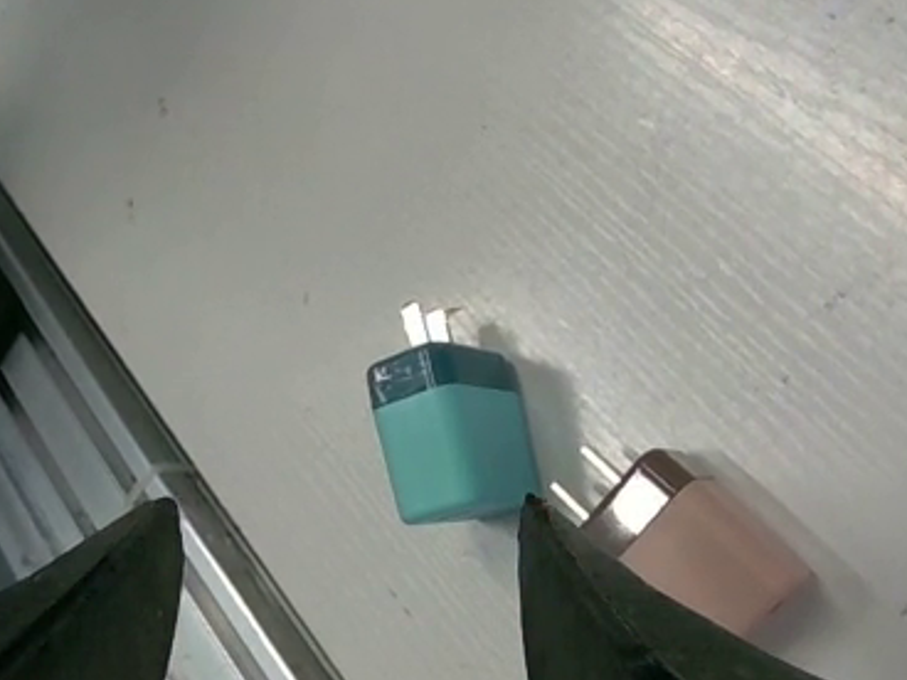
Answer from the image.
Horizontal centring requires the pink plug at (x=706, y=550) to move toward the left.
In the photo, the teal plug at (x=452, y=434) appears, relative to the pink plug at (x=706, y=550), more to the left.
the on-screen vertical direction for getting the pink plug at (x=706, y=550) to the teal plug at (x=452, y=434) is up
